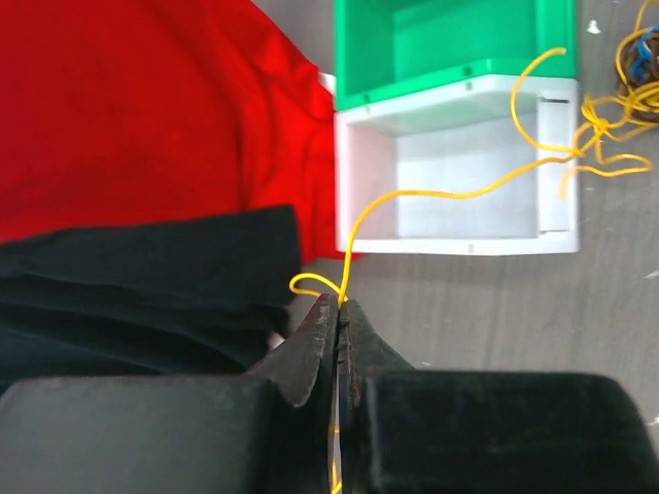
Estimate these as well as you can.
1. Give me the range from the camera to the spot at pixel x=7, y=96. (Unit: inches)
14.5 in.
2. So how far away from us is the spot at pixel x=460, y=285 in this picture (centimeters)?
39.4 cm.
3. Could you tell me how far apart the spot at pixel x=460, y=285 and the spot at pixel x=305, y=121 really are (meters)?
0.245 m.
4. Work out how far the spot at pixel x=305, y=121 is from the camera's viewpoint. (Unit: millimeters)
492 mm.
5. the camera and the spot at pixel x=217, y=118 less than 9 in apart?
No.
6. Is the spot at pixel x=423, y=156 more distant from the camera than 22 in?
No.
